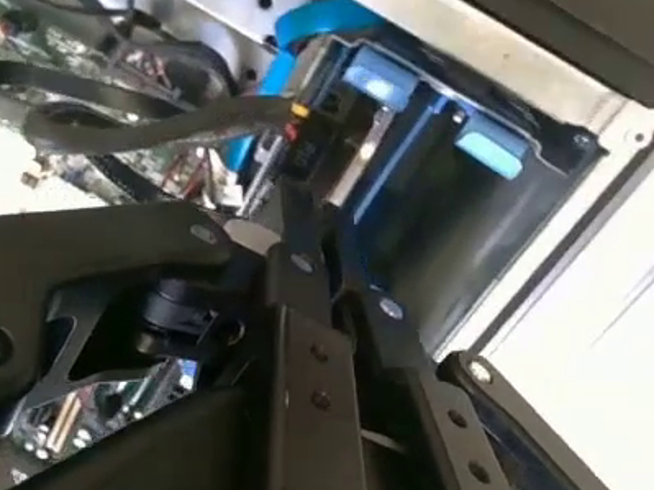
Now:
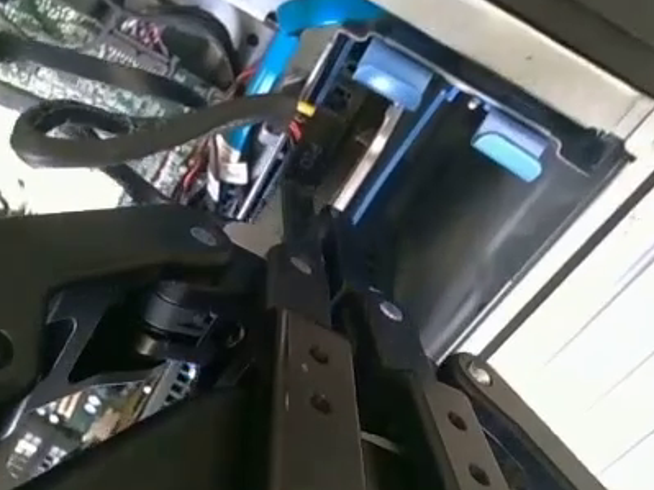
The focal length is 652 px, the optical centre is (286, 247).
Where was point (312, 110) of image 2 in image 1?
[306, 112]
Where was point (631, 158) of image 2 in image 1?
[605, 152]
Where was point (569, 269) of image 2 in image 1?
[551, 265]
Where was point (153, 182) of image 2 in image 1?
hidden
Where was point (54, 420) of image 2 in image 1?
[42, 455]
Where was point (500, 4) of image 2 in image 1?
[478, 5]
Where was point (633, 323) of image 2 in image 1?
[624, 358]
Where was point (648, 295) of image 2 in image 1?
[637, 330]
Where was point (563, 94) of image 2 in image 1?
[538, 90]
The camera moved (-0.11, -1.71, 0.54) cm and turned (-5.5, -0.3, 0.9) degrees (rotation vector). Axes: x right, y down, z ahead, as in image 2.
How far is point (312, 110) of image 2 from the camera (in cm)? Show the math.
Match in image 1: (306, 112)
Lens distortion: small
With the camera's turn undone = (306, 112) rotated by (5.5, 0.3, -0.9) degrees = (307, 45)
Shift in y = 45 - 110 = -65 px
Pixels from centre = 45 - 247 = -202 px
Depth = (focal length × move down - pixels from centre × move ahead) / shift = (652 × (-1.71) - (-202) × 0.54) / (-65) = (-1114.92 - (-109.08)) / (-65) = -1005.84 / (-65) = 15.5 cm
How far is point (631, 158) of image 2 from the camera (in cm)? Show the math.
Match in image 1: (605, 152)
Lens distortion: small
With the camera's turn undone = (605, 152) rotated by (5.5, 0.3, -0.9) degrees = (613, 81)
Shift in y = 81 - 158 = -77 px
Pixels from centre = 81 - 247 = -166 px
Depth = (focal length × move down - pixels from centre × move ahead) / shift = (652 × (-1.71) - (-166) × 0.54) / (-77) = (-1114.92 - (-89.64)) / (-77) = -1025.28 / (-77) = 13.3 cm
